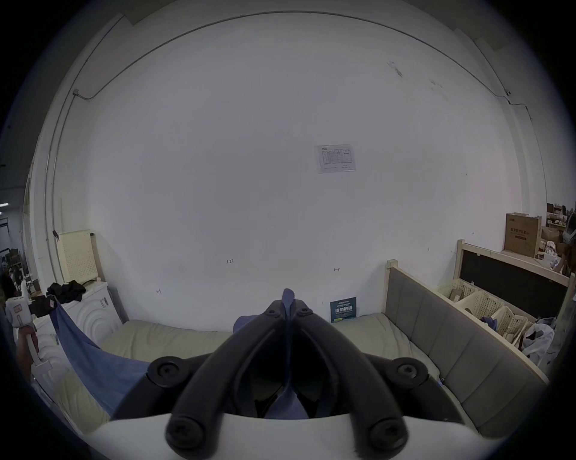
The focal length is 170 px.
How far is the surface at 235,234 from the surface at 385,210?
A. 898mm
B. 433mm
A
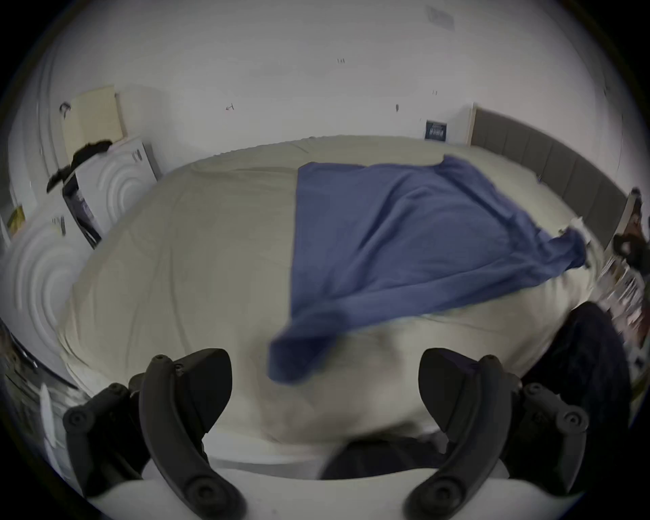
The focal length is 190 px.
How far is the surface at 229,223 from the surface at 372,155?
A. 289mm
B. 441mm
B
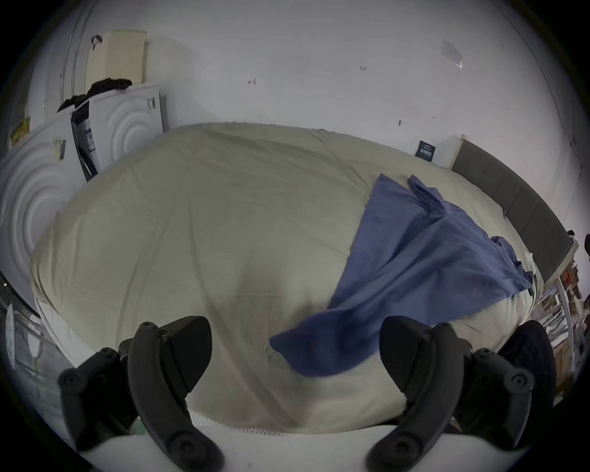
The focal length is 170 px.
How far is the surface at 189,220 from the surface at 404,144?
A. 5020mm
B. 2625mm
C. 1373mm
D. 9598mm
C
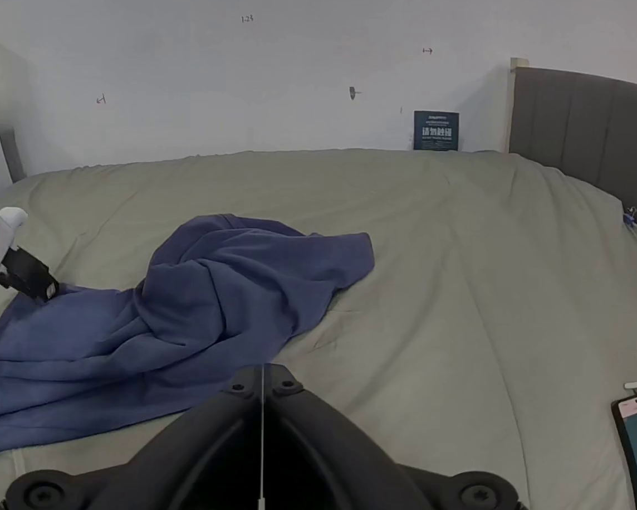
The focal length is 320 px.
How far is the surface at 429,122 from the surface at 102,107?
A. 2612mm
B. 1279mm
B
